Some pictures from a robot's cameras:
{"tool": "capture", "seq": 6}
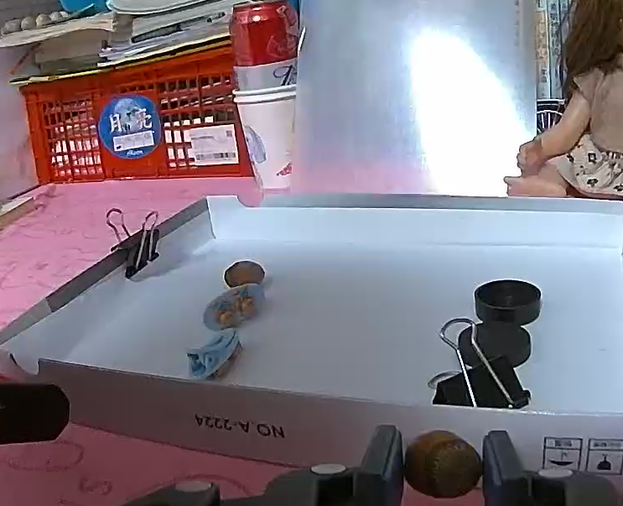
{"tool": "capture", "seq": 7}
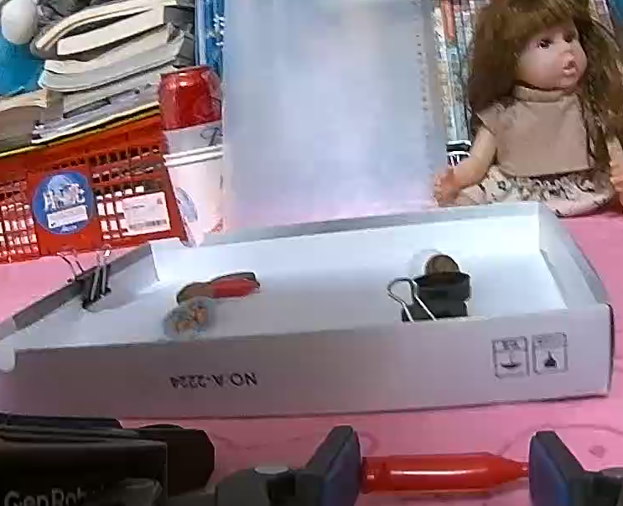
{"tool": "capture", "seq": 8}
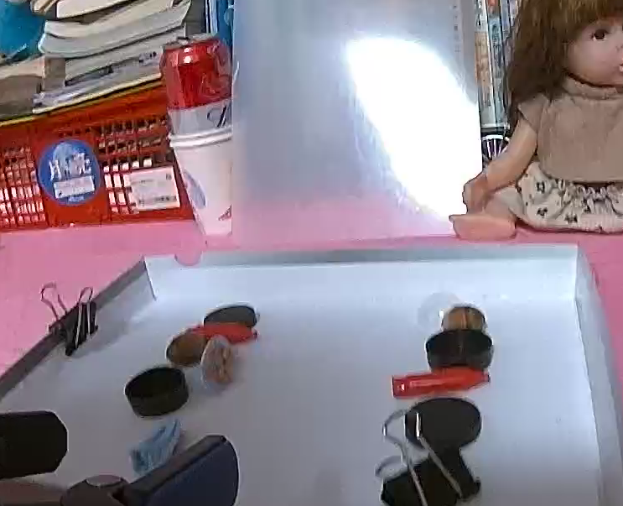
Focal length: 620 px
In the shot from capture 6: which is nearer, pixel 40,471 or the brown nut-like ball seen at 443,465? Comparing pixel 40,471 with the brown nut-like ball seen at 443,465, the nearer to the camera is the brown nut-like ball seen at 443,465.
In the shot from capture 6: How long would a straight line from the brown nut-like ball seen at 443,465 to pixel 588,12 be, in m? The direct distance between the brown nut-like ball seen at 443,465 and pixel 588,12 works out to 0.445 meters.
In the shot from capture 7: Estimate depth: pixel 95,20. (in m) Pixel 95,20 has a depth from the camera of 0.684 meters.
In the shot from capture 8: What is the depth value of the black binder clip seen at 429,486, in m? The camera's distance to the black binder clip seen at 429,486 comes out to 0.220 meters.
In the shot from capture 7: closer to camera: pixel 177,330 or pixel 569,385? The nearer to the camera, of pixel 177,330 and pixel 569,385, is pixel 569,385.
